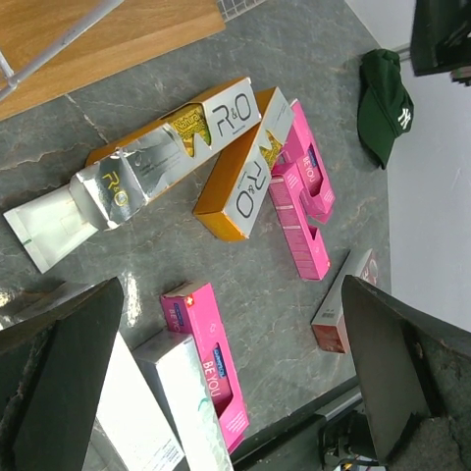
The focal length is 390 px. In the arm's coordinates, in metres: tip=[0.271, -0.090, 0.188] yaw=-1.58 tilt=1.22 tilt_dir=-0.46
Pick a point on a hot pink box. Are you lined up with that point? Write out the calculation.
Hot pink box: at (191, 309)
Going straight down, the gripper lands at: (35, 286)
Gap right in the picture ≈ 0.121 m
Gap up in the picture ≈ -0.020 m
Picture right, in the arm's axes = (cos(yaw), sin(yaw)) = (cos(-1.58), sin(-1.58)) = (-0.009, -1.000)
Picture up, in the arm's axes = (-sin(yaw), cos(yaw)) = (1.000, -0.009)
Move = gap right × picture right + gap up × picture up = 0.121 × (-0.009, -1.000) + (-0.020) × (1.000, -0.009) = (-0.021, -0.121) m
Target = tip + move = (0.271, -0.090) + (-0.021, -0.121) = (0.250, -0.211) m
Distance to move = √((-0.021)² + (-0.121)²) = 0.123 m
Lined up (within 0.02 m)? 0.123 ≥ 0.02, so no
